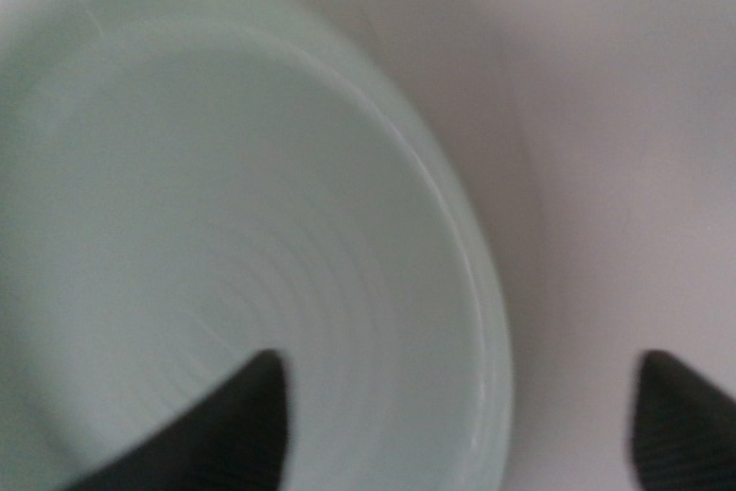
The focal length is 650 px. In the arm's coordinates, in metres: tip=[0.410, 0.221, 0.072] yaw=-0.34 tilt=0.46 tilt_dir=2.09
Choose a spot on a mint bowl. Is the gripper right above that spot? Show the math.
Mint bowl: at (204, 260)
Going straight down, the gripper lands at: (523, 338)
Offset right in the picture ≈ -0.095 m
Offset up in the picture ≈ 0.017 m
Picture right, in the arm's axes = (cos(yaw), sin(yaw)) = (cos(-0.34), sin(-0.34)) = (0.943, -0.333)
Picture up, in the arm's axes = (-sin(yaw), cos(yaw)) = (0.333, 0.943)
Move = offset right × picture right + offset up × picture up = -0.095 × (0.943, -0.333) + 0.017 × (0.333, 0.943) = (-0.084, 0.048) m
Target = tip + move = (0.410, 0.221) + (-0.084, 0.048) = (0.326, 0.269) m
Length of the move = √((-0.084)² + 0.048²) = 0.097 m
Lined up (within 0.02 m)? 0.097 ≥ 0.02, so no
